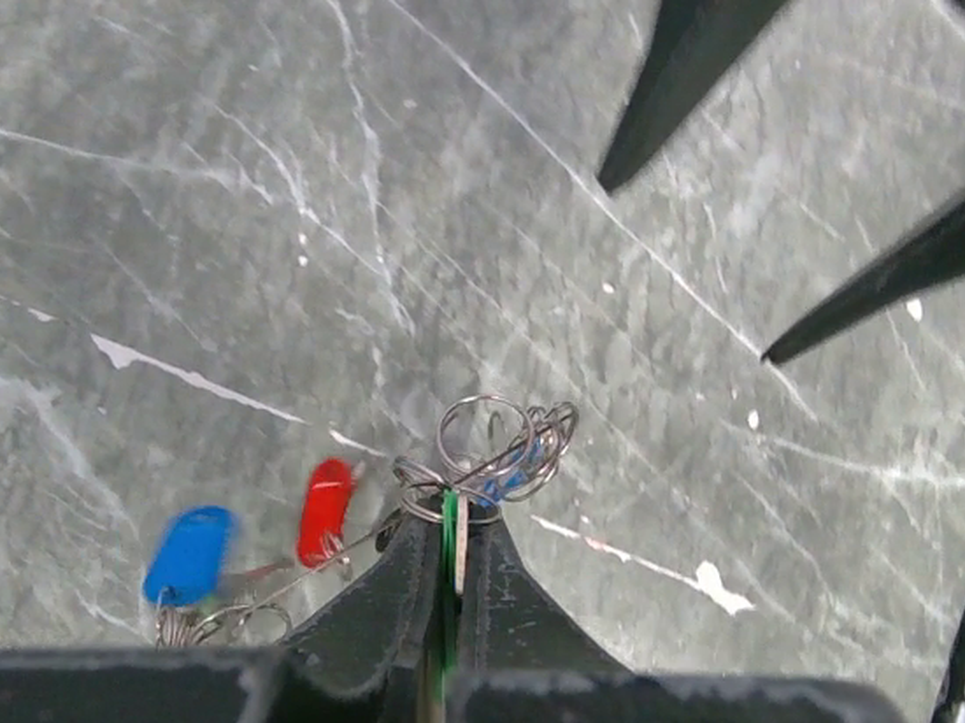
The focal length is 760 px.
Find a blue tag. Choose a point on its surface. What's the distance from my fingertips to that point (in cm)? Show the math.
Where the fingertips would meet: at (465, 515), depth ≈ 14.9 cm
Blue tag: at (179, 579), depth ≈ 31.8 cm
Forward = object depth - fingertip depth = 31.8 - 14.9 = 16.9 cm
Right of the fingertips ≈ -12.7 cm
Down from the fingertips ≈ 4.7 cm
Straight-line distance = √(forward² + right² + down²) = √(16.9² + (-12.7)² + 4.7²) = 21.7 cm
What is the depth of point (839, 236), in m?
0.39
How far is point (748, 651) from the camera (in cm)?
35.6
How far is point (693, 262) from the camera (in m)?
0.37
